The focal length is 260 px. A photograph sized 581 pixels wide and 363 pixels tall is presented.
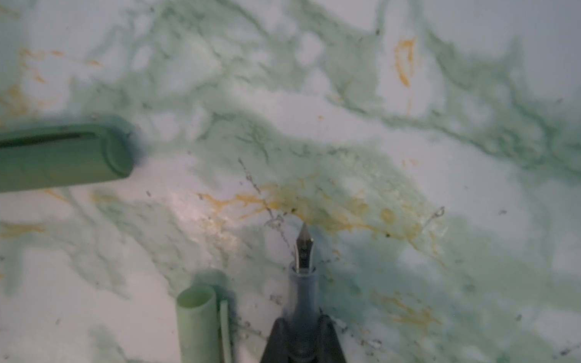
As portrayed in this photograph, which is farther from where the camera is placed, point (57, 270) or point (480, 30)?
point (57, 270)

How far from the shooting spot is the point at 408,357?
0.10 metres

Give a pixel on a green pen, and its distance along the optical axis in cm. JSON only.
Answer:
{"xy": [302, 291], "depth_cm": 8.2}

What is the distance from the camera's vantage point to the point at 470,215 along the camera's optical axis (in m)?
0.08

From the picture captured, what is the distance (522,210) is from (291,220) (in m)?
0.08

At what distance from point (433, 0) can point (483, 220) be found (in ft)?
0.21

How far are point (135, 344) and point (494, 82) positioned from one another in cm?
15.4

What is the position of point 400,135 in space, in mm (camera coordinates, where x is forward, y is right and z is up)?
(79, 35, 13)

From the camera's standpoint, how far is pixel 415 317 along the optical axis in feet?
0.30

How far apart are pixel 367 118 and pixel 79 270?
0.379ft

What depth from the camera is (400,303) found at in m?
0.09

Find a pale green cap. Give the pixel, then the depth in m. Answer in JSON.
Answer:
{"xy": [204, 352], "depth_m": 0.089}

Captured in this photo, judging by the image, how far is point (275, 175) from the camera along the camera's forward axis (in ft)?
0.28

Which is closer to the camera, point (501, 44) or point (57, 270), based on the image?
point (501, 44)

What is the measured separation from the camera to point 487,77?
2.92 inches

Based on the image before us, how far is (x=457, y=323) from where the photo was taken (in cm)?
9.2

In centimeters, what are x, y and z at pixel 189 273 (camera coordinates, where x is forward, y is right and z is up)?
(9.5, -3.7, -3.2)

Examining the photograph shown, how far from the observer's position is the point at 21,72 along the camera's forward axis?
8.4 cm

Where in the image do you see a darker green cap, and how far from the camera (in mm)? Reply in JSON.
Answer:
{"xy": [28, 161], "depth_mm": 78}
